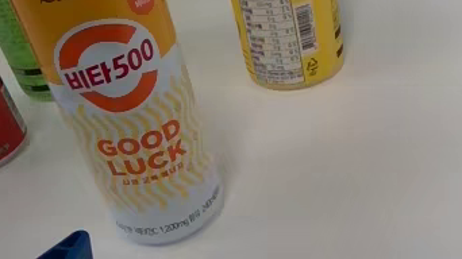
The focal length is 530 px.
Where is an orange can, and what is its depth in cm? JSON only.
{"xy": [99, 19], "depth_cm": 17.5}
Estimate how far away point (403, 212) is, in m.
0.232
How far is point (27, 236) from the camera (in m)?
0.255
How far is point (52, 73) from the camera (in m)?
0.189
